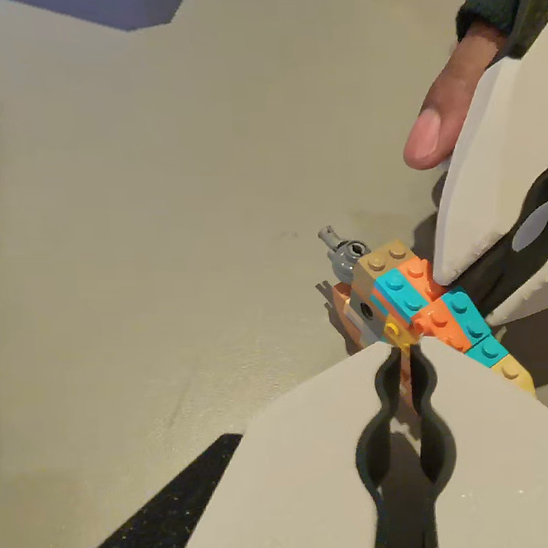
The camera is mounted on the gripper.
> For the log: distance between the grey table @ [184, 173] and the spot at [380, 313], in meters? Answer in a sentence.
The vector from the grey table @ [184, 173] to the spot at [380, 313] has a length of 0.104 meters.
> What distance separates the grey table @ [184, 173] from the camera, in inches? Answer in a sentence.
The range from the camera to the grey table @ [184, 173] is 9.1 inches.
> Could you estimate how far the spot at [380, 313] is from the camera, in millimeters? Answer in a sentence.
Seen from the camera, the spot at [380, 313] lies at a depth of 161 millimeters.
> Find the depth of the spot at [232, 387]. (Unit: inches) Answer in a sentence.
The spot at [232, 387] sits 6.9 inches from the camera.
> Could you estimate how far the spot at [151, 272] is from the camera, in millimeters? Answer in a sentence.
The spot at [151, 272] is at a depth of 203 millimeters.
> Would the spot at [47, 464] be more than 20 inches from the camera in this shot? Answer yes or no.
No.
